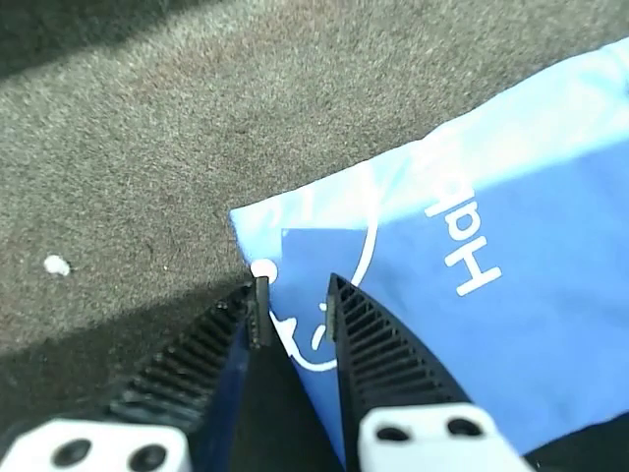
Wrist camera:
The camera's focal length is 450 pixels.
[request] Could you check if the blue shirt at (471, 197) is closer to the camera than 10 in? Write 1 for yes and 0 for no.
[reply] 1
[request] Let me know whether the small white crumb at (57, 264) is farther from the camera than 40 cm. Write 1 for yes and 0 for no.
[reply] 0
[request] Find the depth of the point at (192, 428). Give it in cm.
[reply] 7.8 cm
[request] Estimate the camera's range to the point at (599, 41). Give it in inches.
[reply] 7.3 in
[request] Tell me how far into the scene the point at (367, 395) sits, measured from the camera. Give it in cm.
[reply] 8.7 cm
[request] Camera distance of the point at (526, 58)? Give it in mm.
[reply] 184 mm
